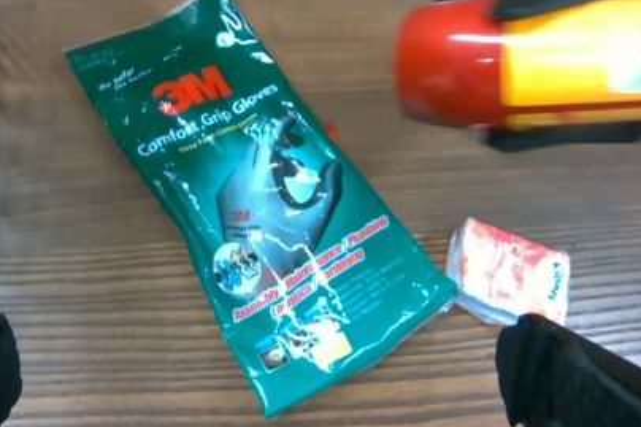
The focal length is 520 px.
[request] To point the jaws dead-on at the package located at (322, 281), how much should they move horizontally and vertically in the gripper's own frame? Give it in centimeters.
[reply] In gripper coordinates, pointing the fingers straight at the package located at (322, 281) calls for a shift of 3.5 centimeters to the right and 13.4 centimeters down.
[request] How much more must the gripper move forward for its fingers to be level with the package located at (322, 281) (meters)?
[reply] The package located at (322, 281) is 0.179 meters ahead.
